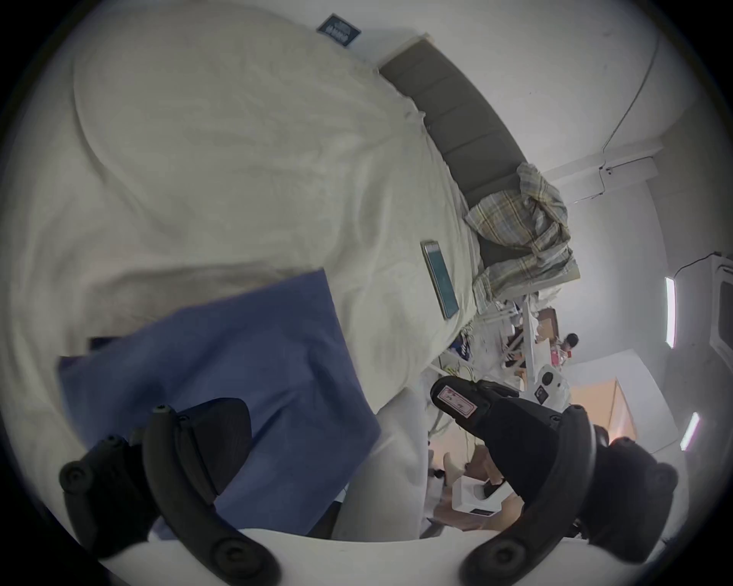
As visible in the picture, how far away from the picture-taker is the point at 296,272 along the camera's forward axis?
0.202 meters

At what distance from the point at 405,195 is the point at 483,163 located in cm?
39.5

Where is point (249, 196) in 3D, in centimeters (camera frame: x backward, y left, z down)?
(-17.6, 11.3, -9.3)

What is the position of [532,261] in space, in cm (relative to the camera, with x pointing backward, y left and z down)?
(-48.8, -46.0, -9.0)

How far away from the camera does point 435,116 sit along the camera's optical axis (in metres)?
0.585

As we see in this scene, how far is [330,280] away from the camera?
0.745 feet

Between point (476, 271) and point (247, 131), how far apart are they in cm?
62.0

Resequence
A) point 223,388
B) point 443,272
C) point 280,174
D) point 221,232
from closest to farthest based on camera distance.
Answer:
point 223,388 → point 221,232 → point 280,174 → point 443,272

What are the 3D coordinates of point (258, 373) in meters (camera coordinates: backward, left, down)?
(-0.105, 0.059, 0.044)

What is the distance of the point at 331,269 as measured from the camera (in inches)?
9.14

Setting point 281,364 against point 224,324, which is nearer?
point 224,324

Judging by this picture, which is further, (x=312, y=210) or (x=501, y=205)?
(x=501, y=205)

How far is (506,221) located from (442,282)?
32.4cm

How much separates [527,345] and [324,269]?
2.533 ft

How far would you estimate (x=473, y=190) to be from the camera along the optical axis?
590 millimetres

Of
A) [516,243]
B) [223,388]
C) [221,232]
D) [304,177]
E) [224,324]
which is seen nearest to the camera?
[223,388]

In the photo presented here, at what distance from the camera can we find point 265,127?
194 mm

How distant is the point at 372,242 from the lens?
296 millimetres

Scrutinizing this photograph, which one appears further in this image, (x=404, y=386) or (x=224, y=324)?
(x=404, y=386)

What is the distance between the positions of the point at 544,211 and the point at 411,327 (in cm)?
51.7

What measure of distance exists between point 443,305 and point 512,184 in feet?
1.503

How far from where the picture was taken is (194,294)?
0.131 meters

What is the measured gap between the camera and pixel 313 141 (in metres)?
0.248
